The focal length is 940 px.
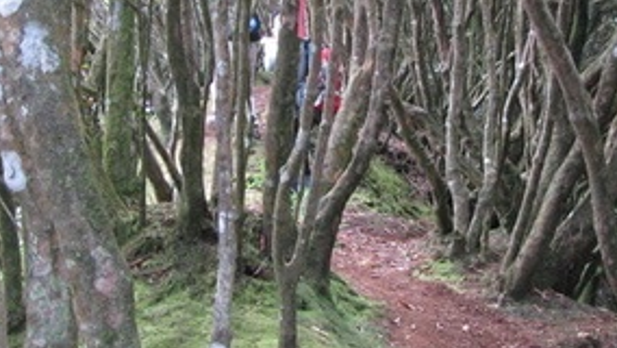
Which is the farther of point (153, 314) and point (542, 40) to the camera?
point (153, 314)

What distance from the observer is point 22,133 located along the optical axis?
2.49 meters

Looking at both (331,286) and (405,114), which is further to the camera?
(405,114)

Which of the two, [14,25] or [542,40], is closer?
[14,25]

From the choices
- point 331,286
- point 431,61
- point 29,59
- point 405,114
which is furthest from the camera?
point 431,61

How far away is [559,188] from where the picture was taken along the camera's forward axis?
7098mm

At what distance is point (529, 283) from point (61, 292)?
17.0 ft

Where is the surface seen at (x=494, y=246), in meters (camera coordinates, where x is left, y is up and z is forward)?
(-1.73, -0.67, 8.71)

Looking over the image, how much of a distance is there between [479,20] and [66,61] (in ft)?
32.5

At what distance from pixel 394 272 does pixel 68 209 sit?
6062 millimetres

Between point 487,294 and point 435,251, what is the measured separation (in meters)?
1.13

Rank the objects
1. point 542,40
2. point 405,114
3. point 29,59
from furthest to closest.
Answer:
point 405,114, point 542,40, point 29,59

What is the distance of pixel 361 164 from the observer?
5.99 m

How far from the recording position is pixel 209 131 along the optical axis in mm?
13179

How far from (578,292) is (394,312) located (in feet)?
7.66

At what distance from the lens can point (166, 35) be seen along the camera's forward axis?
5.40m

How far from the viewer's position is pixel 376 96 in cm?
593

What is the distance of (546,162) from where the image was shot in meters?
7.42

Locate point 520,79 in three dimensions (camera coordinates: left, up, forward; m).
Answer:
(-1.96, 0.88, 8.60)

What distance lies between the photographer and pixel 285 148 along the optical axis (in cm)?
563

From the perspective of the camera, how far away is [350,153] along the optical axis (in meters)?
6.26

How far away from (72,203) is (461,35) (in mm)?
7018

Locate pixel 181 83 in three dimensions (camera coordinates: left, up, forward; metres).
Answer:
(0.76, 0.54, 5.60)
